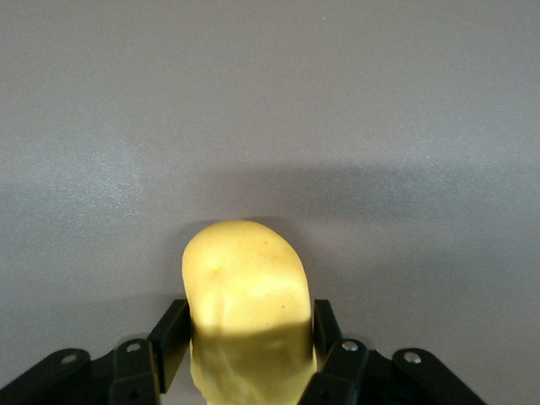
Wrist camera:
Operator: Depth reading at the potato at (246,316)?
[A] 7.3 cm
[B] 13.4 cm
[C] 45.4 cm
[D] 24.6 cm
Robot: B
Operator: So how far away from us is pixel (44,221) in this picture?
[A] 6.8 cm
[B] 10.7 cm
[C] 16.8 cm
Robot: C
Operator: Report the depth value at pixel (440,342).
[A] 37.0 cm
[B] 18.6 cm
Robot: B
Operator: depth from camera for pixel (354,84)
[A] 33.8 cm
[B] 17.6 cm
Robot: B
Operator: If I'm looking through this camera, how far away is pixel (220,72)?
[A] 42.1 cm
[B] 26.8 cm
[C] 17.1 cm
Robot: C
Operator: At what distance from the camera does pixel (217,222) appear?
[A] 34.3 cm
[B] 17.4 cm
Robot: B
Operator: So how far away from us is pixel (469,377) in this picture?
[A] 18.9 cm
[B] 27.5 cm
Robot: A
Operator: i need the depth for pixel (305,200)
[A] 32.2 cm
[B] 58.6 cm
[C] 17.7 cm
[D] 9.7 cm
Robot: C
